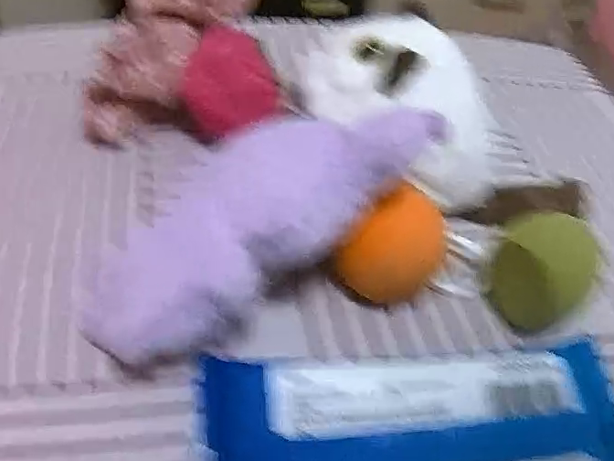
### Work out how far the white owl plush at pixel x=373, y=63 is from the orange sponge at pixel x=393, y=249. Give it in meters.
From the white owl plush at pixel x=373, y=63 to the orange sponge at pixel x=393, y=249 it is 0.070 m.

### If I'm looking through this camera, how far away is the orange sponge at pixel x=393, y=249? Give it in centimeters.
Relative to the camera, the orange sponge at pixel x=393, y=249 sits at a depth of 22.3 cm.

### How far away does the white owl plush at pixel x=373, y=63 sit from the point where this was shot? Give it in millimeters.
The white owl plush at pixel x=373, y=63 appears at a camera distance of 233 mm.

